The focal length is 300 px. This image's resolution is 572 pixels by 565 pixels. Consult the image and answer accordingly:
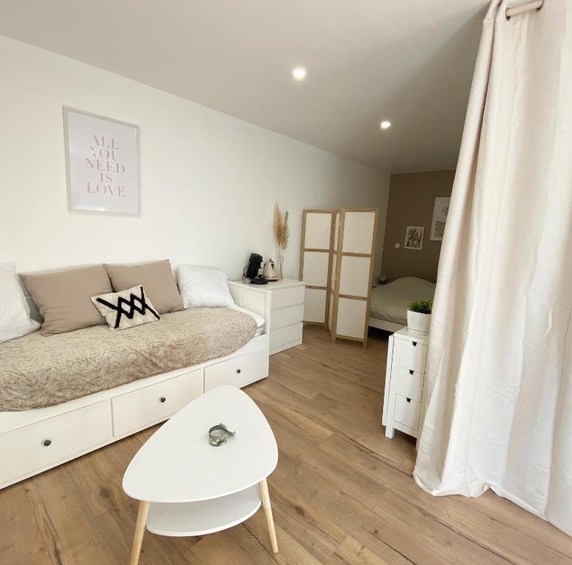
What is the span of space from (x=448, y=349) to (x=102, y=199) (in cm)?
250

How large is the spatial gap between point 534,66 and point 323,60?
3.78 feet

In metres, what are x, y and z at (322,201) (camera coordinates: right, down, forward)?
(0.51, -1.13, 4.17)

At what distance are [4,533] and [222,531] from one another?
2.88ft

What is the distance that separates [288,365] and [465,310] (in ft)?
6.03

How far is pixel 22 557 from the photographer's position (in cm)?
114

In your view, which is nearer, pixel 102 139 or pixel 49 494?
pixel 49 494

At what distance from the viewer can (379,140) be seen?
3428mm

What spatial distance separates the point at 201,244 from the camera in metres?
2.91

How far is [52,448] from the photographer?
1.52m

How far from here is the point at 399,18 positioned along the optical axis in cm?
153

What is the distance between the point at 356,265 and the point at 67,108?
2.88 m

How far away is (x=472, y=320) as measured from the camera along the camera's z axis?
1.39 m

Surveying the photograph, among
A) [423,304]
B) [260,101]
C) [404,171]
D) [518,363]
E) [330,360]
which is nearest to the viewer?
[518,363]

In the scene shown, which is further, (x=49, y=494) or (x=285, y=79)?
(x=285, y=79)

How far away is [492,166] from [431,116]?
5.70 ft

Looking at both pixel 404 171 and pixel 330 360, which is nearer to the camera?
pixel 330 360

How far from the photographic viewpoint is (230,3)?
1.46 meters

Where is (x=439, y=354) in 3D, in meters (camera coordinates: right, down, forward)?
(0.78, 0.36, 1.52)

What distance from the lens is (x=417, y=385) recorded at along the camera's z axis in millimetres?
1777

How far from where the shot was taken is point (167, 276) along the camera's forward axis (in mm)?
2457

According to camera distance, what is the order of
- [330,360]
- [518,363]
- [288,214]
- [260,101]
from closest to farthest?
[518,363] < [260,101] < [330,360] < [288,214]

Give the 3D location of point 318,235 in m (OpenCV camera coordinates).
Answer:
(0.42, -0.61, 3.84)
